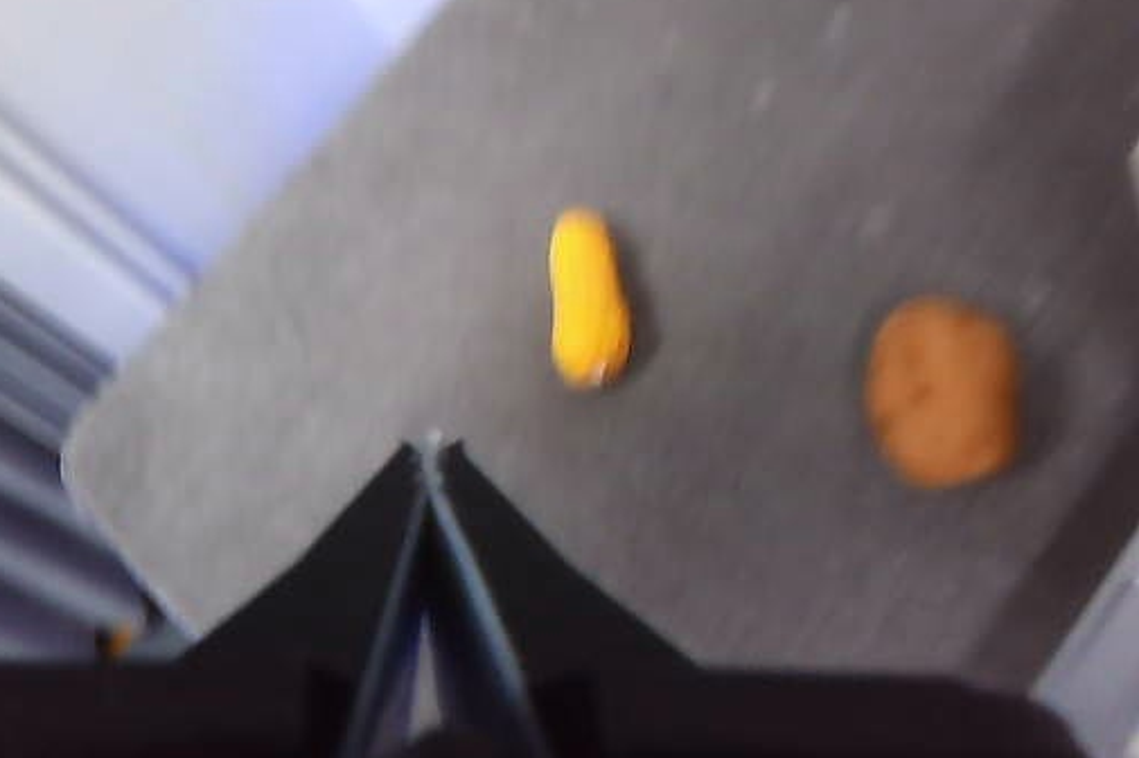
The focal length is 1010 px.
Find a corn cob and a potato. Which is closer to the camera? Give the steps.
Corn cob: at (589, 301), depth: about 60.0 cm
Potato: at (941, 391), depth: about 43.7 cm
Depths: 43.7 < 60.0
Answer: potato
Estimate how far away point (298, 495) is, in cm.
68.5
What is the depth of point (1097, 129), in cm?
53.0
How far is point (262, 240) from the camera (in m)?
0.906
